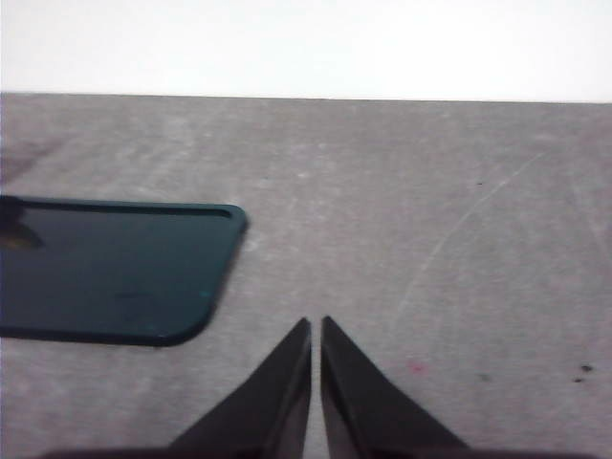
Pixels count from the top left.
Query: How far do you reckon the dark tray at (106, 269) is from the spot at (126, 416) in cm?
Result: 13.5 cm.
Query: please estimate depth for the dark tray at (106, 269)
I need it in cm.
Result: 33.1 cm.
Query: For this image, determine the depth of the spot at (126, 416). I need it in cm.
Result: 23.2 cm.
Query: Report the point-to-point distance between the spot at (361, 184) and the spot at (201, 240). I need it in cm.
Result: 18.0 cm.
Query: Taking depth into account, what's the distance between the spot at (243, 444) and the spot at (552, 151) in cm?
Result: 55.6 cm.
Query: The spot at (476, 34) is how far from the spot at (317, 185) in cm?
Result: 37.9 cm.
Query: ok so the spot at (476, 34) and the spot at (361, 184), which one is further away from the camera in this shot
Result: The spot at (476, 34).
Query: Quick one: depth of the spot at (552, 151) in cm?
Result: 52.0 cm.
